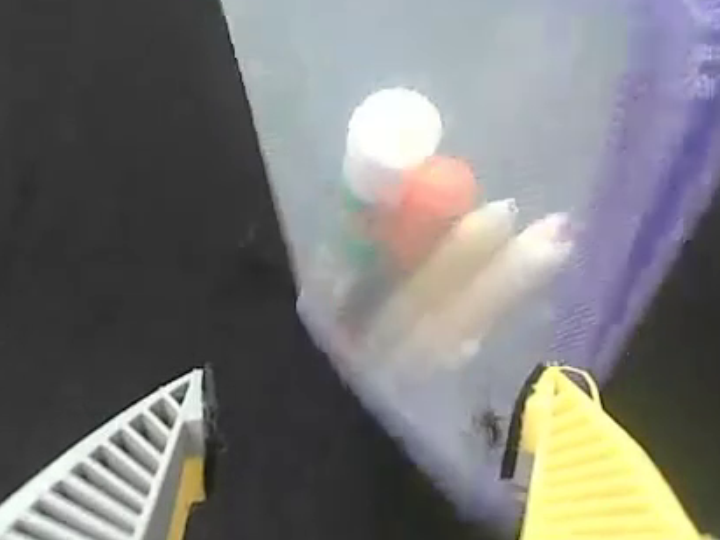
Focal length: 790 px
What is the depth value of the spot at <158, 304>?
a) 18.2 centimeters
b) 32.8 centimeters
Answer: b
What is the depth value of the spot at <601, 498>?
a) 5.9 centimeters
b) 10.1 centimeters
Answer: b
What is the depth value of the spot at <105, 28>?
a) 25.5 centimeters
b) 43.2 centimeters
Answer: b
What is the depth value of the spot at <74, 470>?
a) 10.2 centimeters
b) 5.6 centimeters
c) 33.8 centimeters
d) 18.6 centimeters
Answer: a
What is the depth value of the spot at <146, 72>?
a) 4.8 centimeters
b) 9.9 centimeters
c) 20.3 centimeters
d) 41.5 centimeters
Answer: d
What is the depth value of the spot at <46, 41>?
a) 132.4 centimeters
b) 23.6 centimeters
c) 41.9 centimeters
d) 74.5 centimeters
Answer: c
